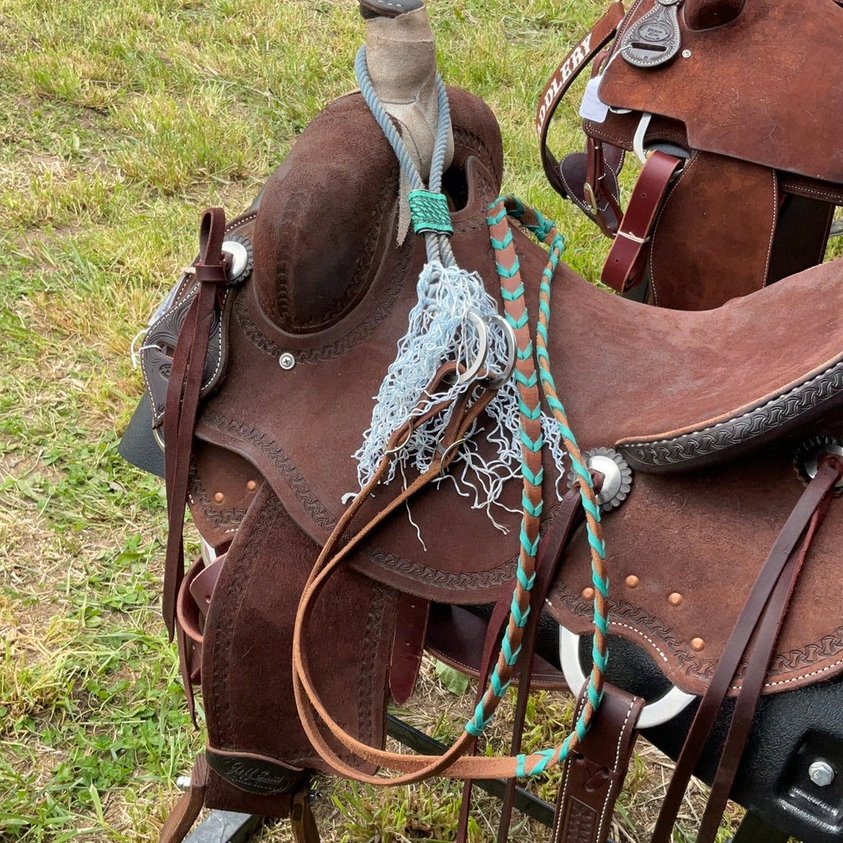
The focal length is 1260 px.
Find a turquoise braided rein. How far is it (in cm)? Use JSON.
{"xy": [579, 471], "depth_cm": 95.8}
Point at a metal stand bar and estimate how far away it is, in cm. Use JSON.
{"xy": [485, 785], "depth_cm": 126.9}
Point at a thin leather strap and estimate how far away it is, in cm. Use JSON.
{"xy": [190, 393], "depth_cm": 106.1}
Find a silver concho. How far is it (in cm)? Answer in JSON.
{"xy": [610, 476], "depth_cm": 97.3}
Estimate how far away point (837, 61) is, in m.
1.54
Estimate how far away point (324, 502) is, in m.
1.02
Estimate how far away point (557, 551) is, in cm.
96.5
